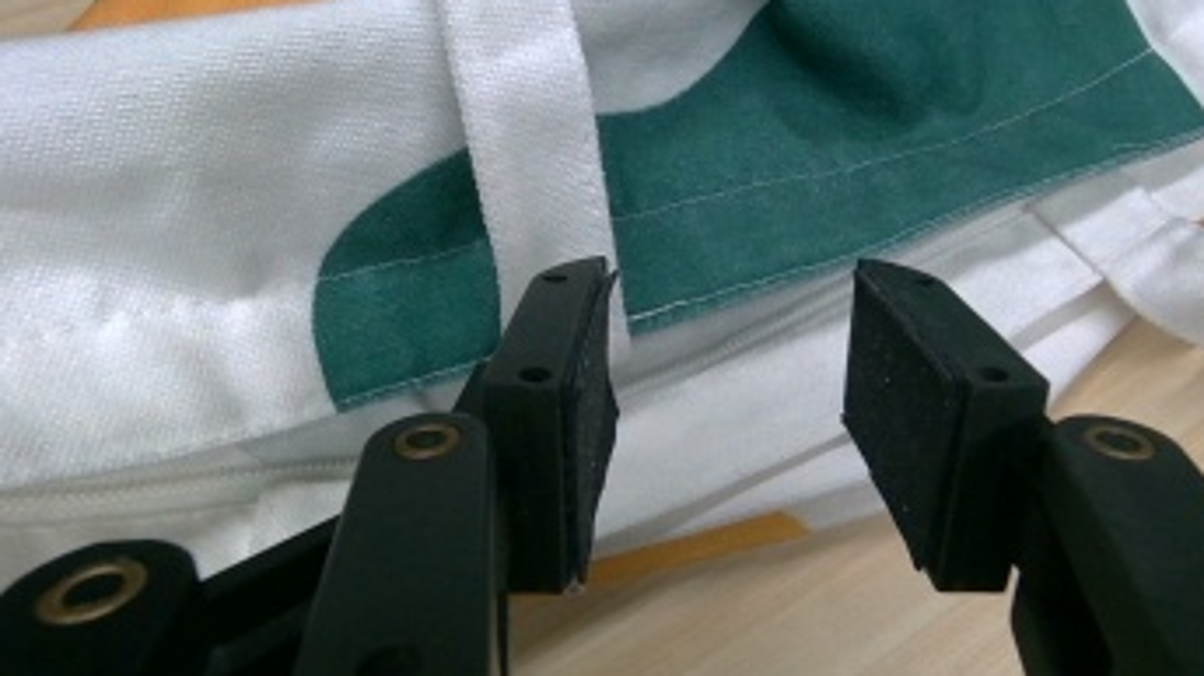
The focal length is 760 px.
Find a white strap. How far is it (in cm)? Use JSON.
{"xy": [505, 12], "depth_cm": 12.5}
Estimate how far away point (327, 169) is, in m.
0.130
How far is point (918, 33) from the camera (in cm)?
16.8
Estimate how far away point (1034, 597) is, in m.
0.074
